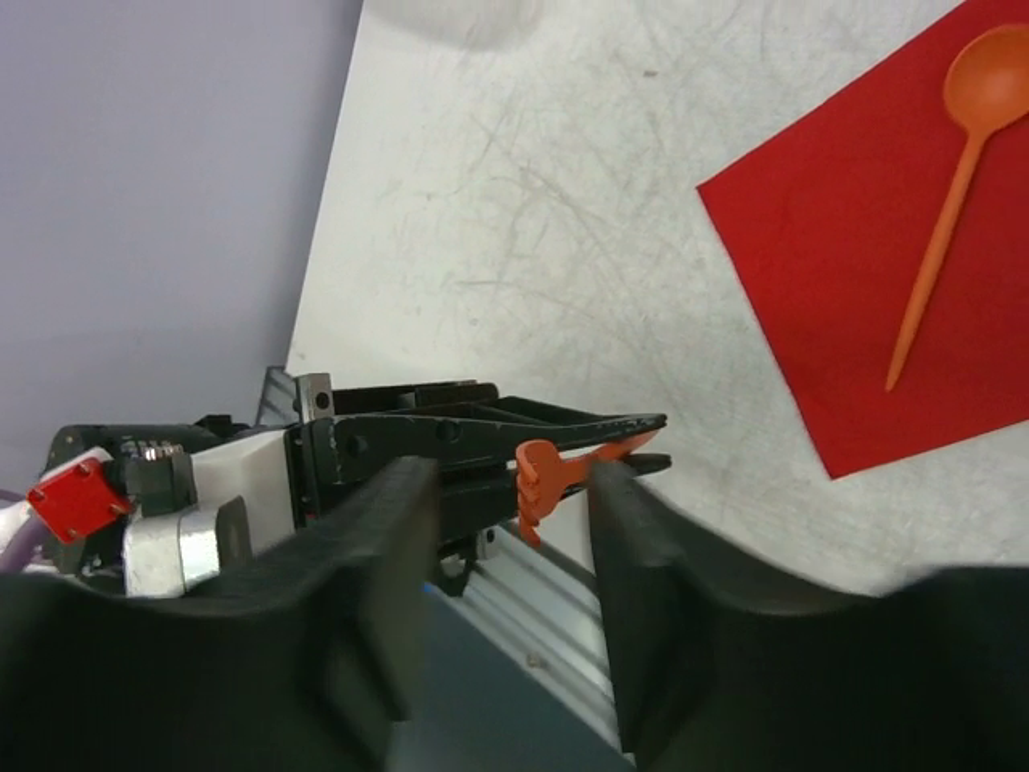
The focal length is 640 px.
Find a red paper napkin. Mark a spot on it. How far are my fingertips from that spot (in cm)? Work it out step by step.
Where the fingertips would meet: at (498, 463), depth: about 14.9 cm
Red paper napkin: at (824, 216), depth: about 35.6 cm
Forward = object depth - fingertip depth = 35.6 - 14.9 = 20.7 cm
Right of the fingertips: about 18.0 cm
Down from the fingertips: about -11.4 cm
Straight-line distance = sqrt(forward^2 + right^2 + down^2) = sqrt(20.7^2 + 18.0^2 + (-11.4)^2) = 29.7 cm
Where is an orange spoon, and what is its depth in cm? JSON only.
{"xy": [988, 79], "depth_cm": 30.0}
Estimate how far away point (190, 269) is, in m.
0.668
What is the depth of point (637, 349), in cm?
43.5
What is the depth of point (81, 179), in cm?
57.3
